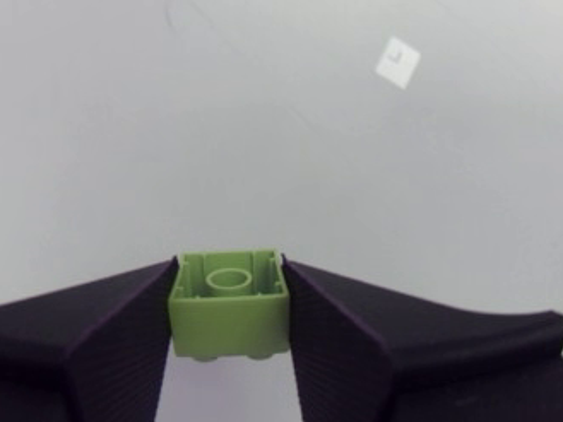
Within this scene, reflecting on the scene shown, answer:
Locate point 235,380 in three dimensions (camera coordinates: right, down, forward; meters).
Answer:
(-0.020, 0.084, 0.179)

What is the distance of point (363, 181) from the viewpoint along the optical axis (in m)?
0.161

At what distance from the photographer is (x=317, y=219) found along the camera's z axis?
16.3cm

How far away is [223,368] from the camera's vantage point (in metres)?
0.177

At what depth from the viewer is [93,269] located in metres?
0.163

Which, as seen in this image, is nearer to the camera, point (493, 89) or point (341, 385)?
point (341, 385)

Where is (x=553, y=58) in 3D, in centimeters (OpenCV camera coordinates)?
(14.6, -7.2, 15.5)

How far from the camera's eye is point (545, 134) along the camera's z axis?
16.2 cm

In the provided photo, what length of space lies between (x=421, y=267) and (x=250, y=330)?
103mm

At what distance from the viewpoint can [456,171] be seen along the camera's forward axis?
0.163 meters

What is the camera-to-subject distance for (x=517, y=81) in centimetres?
15.6

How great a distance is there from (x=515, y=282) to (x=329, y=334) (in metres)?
0.158

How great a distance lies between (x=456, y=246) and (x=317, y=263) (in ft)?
0.220

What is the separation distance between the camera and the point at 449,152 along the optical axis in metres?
0.161

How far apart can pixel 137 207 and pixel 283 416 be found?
0.130 metres

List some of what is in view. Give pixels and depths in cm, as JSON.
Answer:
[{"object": "light green duplo brick", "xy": [228, 308], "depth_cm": 9.4}]

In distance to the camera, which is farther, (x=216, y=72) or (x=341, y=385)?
(x=216, y=72)
